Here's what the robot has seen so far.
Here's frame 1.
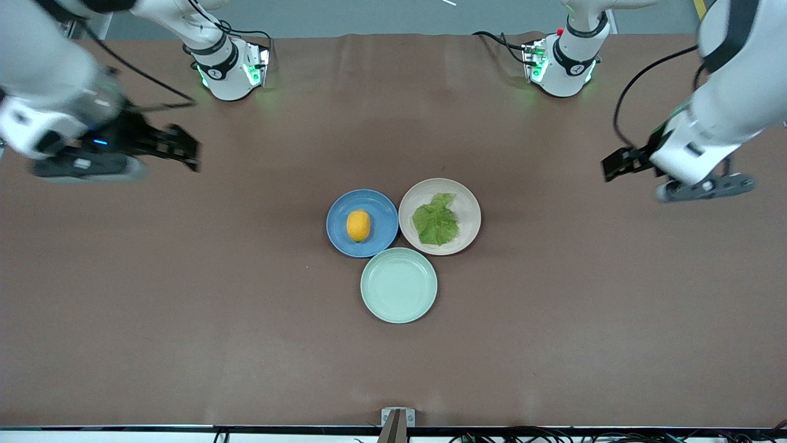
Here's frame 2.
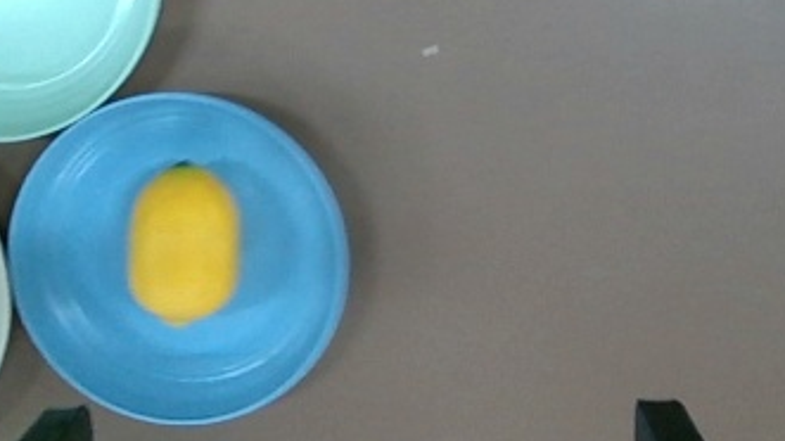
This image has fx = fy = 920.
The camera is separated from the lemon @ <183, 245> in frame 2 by 49 centimetres.
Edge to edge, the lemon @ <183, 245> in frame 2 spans 6 centimetres.
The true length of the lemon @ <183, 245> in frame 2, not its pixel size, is 9 centimetres.
